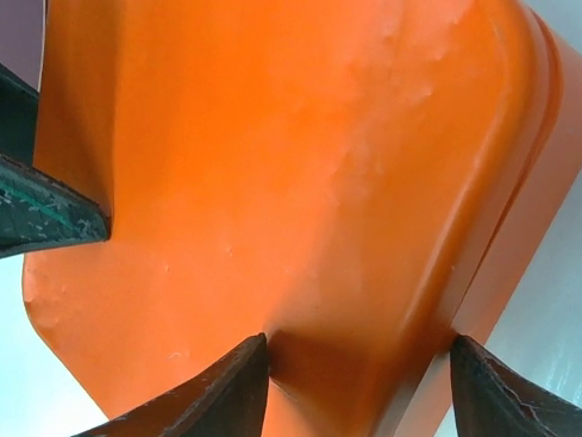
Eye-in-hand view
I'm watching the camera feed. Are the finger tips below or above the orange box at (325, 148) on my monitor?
Below
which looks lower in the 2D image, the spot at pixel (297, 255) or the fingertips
The fingertips
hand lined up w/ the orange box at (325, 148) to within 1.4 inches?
No
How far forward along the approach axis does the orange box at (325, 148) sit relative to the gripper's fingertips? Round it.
1 inch
